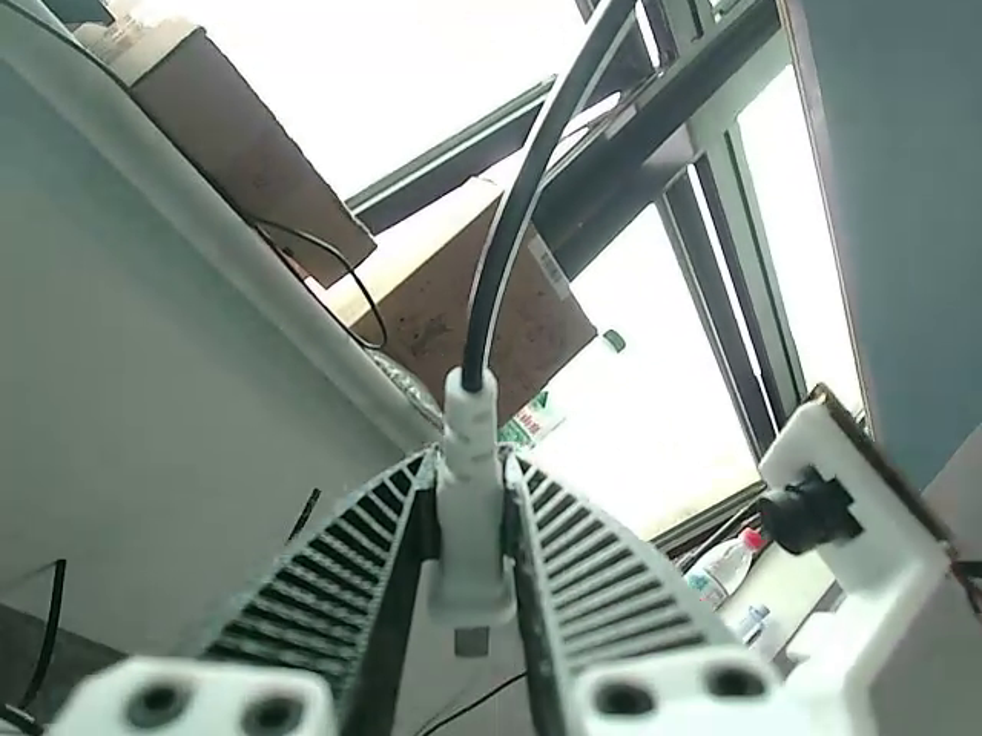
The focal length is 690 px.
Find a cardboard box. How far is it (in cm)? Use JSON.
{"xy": [189, 88], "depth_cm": 36.2}
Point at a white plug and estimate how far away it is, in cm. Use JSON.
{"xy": [471, 589], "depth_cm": 12.5}
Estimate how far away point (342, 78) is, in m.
0.69
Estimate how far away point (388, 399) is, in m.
0.48
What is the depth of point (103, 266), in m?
0.37
